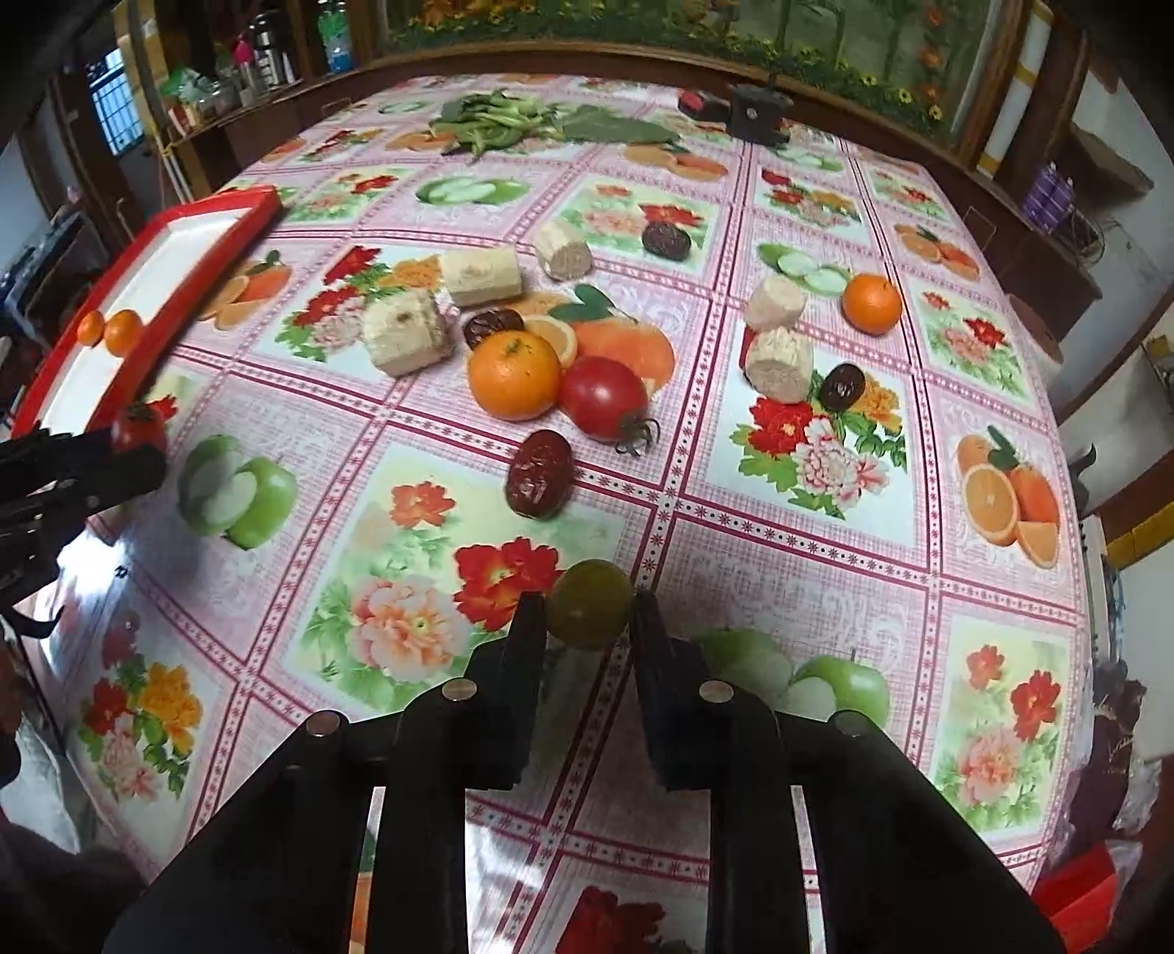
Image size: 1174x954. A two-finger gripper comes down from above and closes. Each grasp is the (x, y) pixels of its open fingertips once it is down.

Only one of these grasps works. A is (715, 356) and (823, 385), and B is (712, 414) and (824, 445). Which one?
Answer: A

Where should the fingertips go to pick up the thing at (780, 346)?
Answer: [[718, 360], [821, 391]]

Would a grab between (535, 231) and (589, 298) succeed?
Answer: Yes

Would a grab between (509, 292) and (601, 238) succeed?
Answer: No

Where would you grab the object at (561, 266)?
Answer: [[514, 262], [610, 261]]

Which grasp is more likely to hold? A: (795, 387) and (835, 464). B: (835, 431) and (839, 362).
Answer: B

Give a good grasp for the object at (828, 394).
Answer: [[820, 360], [859, 429]]

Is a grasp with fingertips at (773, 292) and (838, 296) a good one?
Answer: No

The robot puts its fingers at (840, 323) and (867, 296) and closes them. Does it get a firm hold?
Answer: Yes

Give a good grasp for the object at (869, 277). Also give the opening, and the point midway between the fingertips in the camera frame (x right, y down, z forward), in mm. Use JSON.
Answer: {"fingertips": [[817, 289], [909, 347]], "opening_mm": 64, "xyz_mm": [159, -97, 205]}

